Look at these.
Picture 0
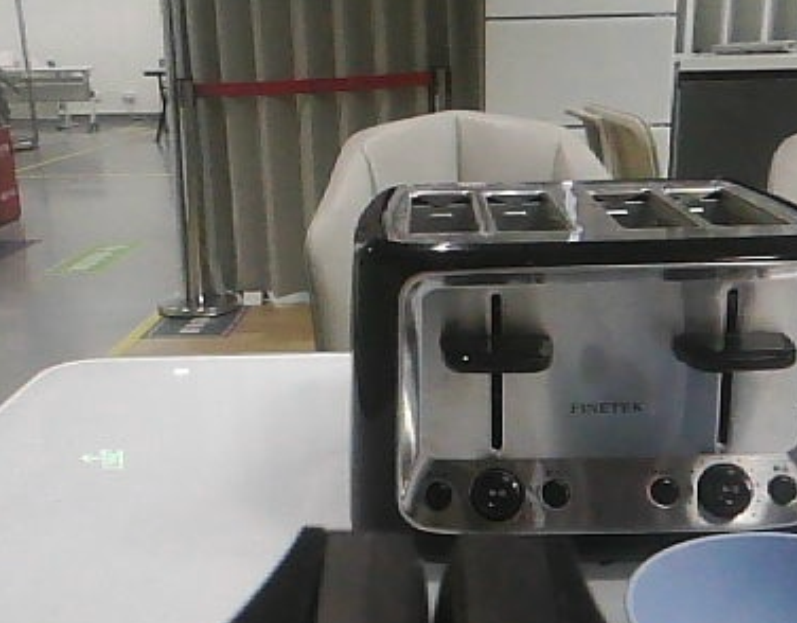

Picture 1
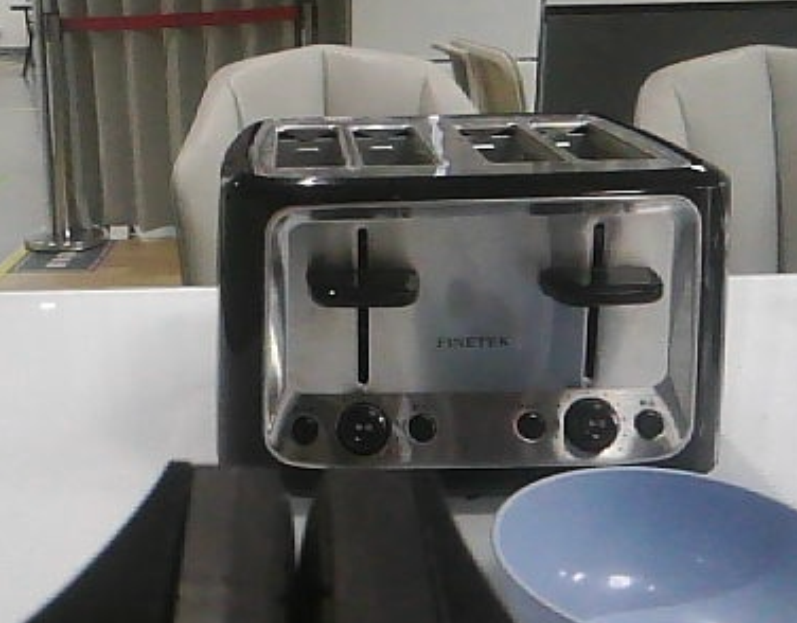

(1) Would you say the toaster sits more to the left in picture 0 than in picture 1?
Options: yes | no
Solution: no
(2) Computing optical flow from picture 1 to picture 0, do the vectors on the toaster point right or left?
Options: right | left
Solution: right
